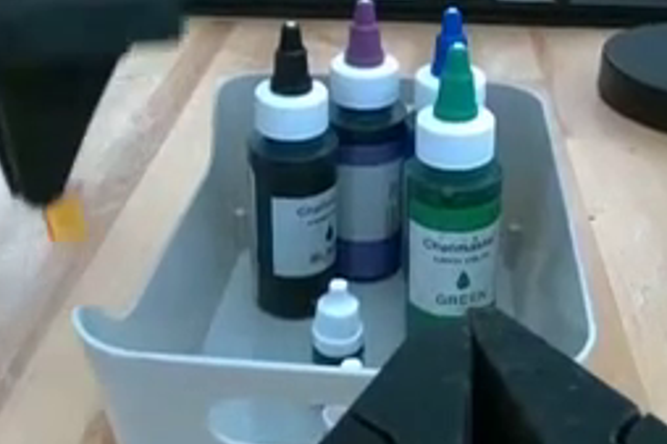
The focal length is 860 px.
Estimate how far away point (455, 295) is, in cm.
31.1
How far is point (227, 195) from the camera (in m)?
0.367
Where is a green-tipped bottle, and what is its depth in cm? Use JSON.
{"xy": [450, 166], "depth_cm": 29.1}
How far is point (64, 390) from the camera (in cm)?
31.7
